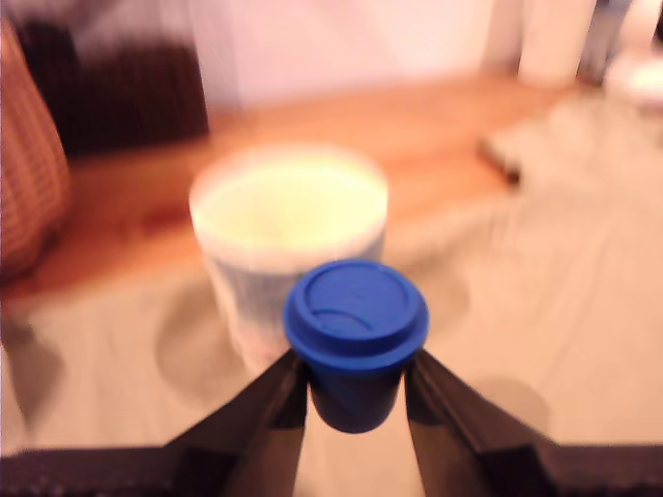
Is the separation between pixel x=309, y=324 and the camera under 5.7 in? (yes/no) yes
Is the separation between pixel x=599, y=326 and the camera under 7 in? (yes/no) no
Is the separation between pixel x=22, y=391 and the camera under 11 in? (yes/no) yes
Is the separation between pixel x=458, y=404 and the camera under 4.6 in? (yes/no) yes
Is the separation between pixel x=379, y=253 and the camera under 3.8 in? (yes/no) no
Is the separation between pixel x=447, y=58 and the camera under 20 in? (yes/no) no
